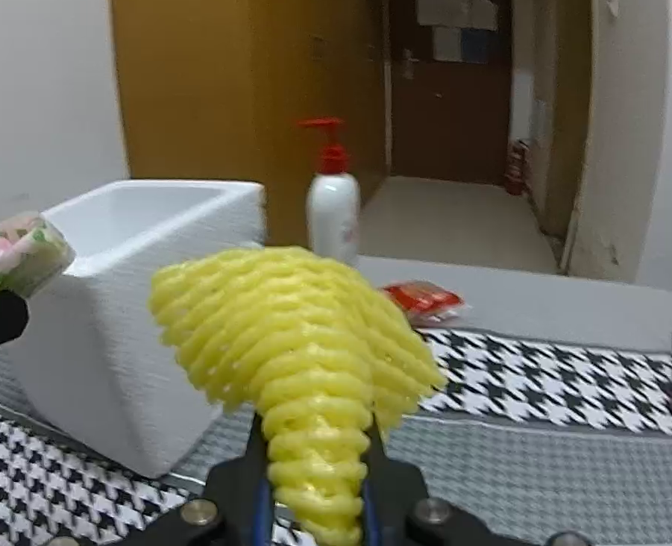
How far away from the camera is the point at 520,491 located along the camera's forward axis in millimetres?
265

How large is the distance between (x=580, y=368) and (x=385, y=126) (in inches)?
142.15

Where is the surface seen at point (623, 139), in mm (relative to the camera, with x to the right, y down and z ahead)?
(1017, -490, 1341)

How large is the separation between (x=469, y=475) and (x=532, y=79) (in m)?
3.694

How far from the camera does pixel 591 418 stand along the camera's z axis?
1.054 feet

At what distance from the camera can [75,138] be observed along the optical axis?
1367mm

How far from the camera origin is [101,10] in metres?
1.334

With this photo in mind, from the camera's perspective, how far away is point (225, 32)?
4.397 feet

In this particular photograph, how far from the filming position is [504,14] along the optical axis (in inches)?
121.99

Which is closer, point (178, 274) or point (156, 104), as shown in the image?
point (178, 274)

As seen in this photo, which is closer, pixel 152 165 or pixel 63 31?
pixel 63 31

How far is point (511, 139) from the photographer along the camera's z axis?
3.536 meters

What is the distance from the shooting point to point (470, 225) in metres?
2.875

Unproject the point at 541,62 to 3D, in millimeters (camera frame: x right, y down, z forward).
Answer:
(1498, -1551, 2843)

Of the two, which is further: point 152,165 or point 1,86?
point 152,165

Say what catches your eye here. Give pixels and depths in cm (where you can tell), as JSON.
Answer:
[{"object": "foam box", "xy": [142, 321]}, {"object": "pump bottle", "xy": [333, 209], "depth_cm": 41.8}, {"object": "tissue pack", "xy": [11, 258], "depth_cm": 13.1}, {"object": "yellow foam net", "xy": [298, 344]}, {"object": "red packet", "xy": [425, 299], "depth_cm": 45.5}, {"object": "counter", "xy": [537, 448], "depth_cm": 29.9}]

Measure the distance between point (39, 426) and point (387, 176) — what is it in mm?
3846

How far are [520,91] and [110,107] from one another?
310.9 centimetres
